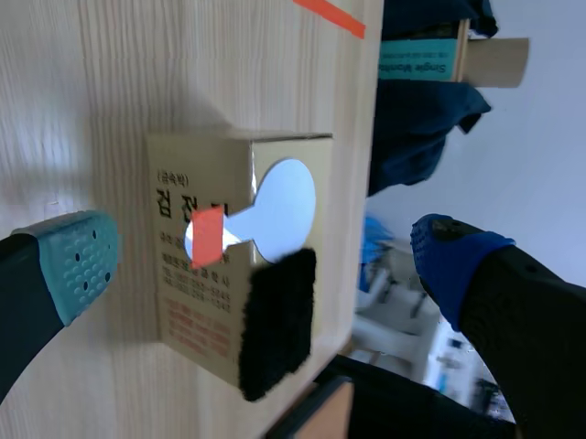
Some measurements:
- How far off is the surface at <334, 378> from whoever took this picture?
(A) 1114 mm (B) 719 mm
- B
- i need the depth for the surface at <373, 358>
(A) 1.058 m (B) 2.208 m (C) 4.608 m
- B
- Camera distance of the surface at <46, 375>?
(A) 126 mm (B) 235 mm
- B
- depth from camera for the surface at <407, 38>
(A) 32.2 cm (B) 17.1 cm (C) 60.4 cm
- C
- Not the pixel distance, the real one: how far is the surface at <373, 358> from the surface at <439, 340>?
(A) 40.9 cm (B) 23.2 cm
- A
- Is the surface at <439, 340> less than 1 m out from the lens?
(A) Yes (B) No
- B
